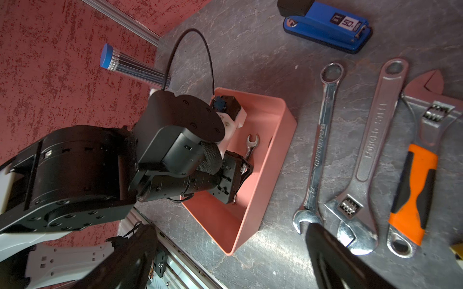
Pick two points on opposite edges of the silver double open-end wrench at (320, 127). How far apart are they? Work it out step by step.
Actual span ≈ 24.3 cm
Edge pixels: (307, 221), (329, 63)
Span in the image = √((329 - 307)² + (221 - 63)²) = 160 px
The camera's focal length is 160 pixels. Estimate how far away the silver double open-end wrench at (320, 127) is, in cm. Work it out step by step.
Distance = focal length · actual span / span in the image = 160 · 24.3 / 160 = 24.3 cm
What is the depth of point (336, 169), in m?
0.245
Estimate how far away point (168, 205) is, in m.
0.513
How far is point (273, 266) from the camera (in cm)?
28.2
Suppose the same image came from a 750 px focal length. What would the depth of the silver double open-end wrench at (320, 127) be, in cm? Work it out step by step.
Distance = focal length · actual span / span in the image = 750 · 24.3 / 160 = 113.9 cm
